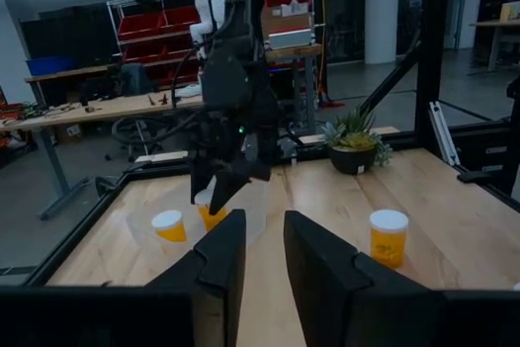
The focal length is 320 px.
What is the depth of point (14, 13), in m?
3.882
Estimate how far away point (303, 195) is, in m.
0.635
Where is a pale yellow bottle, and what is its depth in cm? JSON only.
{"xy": [389, 221], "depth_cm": 40.5}
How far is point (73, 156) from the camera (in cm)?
372.2
